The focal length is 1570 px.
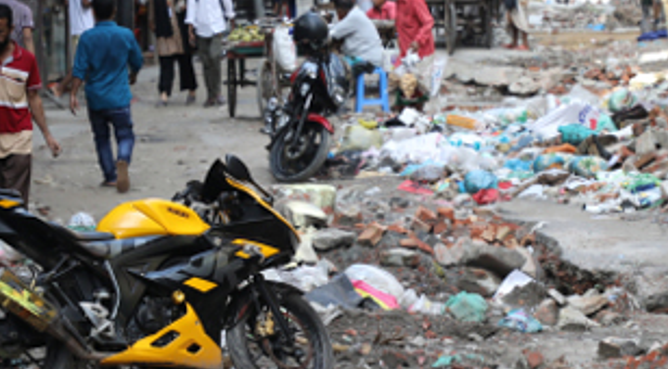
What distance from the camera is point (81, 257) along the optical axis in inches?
287

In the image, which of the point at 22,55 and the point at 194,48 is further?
the point at 194,48

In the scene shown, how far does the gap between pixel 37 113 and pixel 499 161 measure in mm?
6087

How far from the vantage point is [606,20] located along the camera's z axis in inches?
1352

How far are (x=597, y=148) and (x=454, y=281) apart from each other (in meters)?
5.68

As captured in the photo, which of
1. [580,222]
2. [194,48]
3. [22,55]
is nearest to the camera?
[22,55]

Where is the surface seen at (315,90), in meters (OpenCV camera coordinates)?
(-0.17, -0.86, 14.35)

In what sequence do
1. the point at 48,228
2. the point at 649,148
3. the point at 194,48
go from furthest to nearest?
the point at 194,48 > the point at 649,148 > the point at 48,228

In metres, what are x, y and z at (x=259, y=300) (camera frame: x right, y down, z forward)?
(-0.36, 0.56, 7.50)

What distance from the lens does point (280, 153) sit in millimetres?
14504

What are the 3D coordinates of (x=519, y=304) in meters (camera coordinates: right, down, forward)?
(1.22, 0.79, 10.21)

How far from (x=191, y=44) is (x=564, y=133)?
543 centimetres

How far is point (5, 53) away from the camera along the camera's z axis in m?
10.6

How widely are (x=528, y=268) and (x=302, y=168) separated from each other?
156 inches

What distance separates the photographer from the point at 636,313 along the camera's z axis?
9984 millimetres

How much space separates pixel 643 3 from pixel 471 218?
1979 cm

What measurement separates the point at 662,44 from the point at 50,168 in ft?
50.6

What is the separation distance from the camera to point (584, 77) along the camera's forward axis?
22.3 meters

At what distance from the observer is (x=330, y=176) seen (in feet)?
48.8

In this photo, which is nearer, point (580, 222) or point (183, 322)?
point (183, 322)

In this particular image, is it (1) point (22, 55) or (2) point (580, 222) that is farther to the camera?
(2) point (580, 222)

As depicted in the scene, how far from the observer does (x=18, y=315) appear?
6.91 metres

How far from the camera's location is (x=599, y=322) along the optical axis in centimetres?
985
